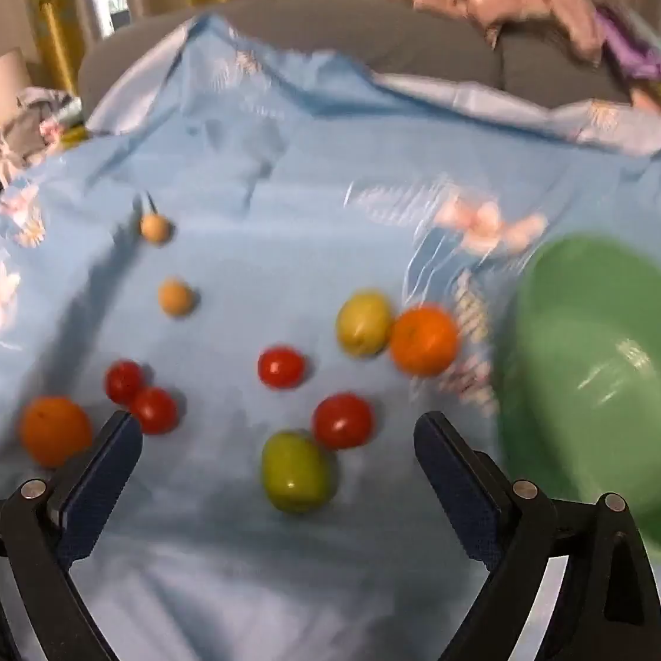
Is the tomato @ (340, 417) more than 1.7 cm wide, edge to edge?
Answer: yep
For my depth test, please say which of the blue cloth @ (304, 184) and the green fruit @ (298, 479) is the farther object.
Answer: The farther one is the blue cloth.
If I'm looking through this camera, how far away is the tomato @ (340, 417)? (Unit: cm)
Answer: Somewhere near 17.6 cm.
